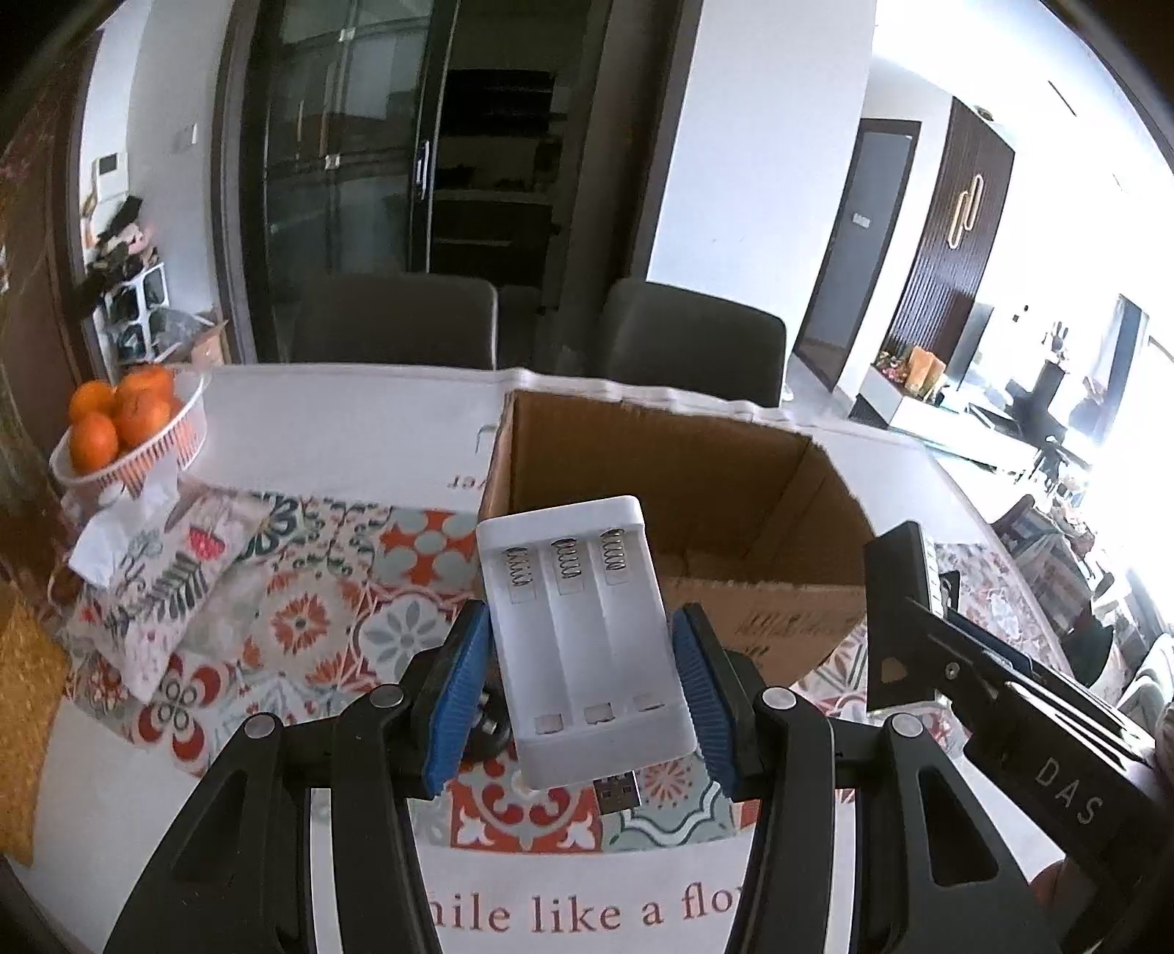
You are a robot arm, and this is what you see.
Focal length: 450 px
Prompt: If you cropped inward from the right edge of this photo, which would be cut off first, the white battery charger @ 580,627 or the printed fabric pouch @ 221,531?
a: the printed fabric pouch b: the white battery charger
Response: b

Prompt: If depth is the z coordinate along the optical axis, pointing away from the lens, is the depth of the white battery charger @ 580,627 higher than that of the printed fabric pouch @ 221,531?
a: yes b: no
Response: b

